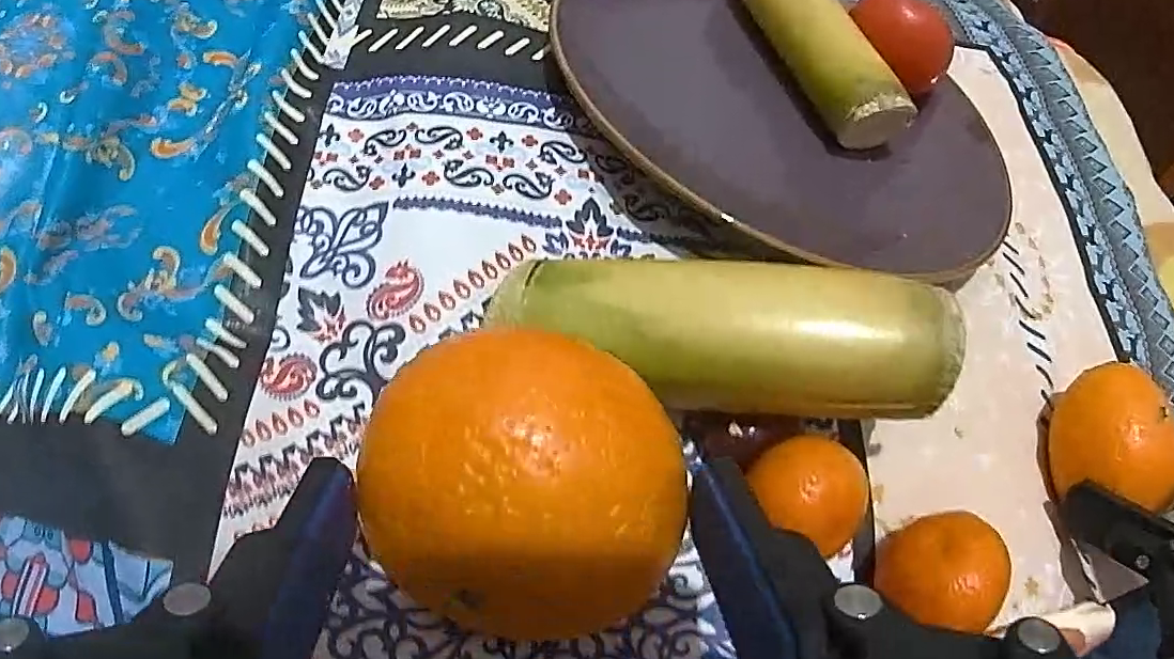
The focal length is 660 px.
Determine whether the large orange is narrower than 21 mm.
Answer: No.
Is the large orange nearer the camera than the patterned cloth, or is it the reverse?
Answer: The large orange.
